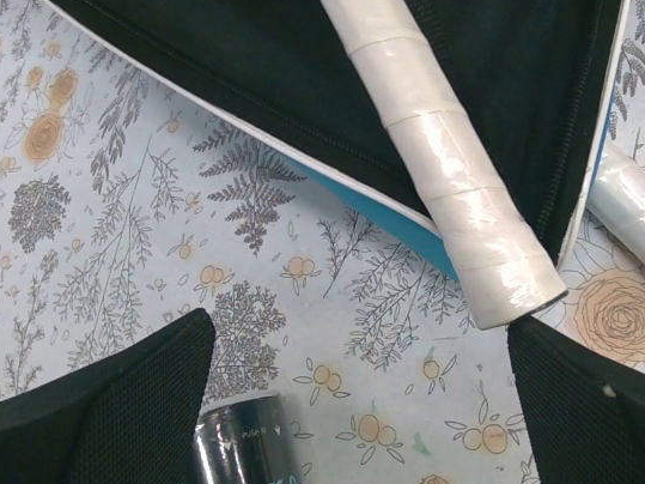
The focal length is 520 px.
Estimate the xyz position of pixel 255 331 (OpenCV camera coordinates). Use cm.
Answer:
(-3.7, 5.0, 29.1)

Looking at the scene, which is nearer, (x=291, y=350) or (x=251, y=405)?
(x=251, y=405)

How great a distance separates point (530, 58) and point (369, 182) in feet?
0.23

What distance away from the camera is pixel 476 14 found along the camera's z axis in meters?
0.18

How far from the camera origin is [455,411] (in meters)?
0.23

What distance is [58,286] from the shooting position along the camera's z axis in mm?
369

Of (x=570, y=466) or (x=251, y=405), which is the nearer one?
(x=570, y=466)

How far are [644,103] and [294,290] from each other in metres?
0.20

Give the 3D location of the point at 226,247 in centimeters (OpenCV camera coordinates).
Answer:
(-5.6, 0.3, 31.3)

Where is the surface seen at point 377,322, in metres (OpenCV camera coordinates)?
(0.028, 0.041, 0.260)

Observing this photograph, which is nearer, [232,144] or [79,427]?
[79,427]

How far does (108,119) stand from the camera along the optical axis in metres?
0.38

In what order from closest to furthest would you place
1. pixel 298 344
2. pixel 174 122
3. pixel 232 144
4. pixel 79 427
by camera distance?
pixel 79 427
pixel 298 344
pixel 232 144
pixel 174 122

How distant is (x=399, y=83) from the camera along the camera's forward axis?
5.79 inches

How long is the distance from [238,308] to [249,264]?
26 millimetres

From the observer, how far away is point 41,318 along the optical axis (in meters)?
0.37

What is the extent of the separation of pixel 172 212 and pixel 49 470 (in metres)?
0.27

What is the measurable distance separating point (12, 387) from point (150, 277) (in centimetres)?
13.4

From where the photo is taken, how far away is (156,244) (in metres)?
0.34

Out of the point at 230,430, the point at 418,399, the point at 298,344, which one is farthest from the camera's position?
the point at 298,344

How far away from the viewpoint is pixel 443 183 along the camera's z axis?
14.3 centimetres

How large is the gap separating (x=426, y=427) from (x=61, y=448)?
0.19 m

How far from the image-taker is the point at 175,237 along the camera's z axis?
1.089ft
